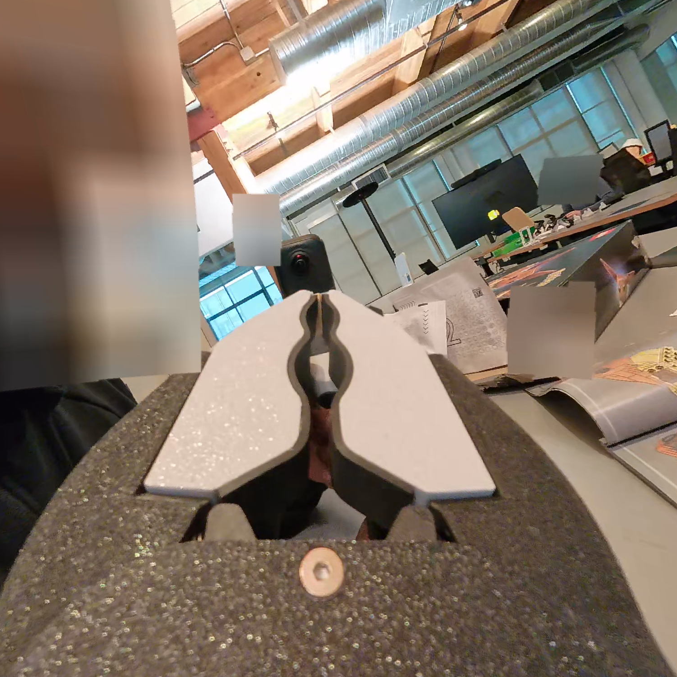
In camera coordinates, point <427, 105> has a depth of 473.3 cm.
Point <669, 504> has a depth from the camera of 19.4 cm.
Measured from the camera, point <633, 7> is 496.5 cm away.
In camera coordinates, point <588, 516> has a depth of 6.5 cm.
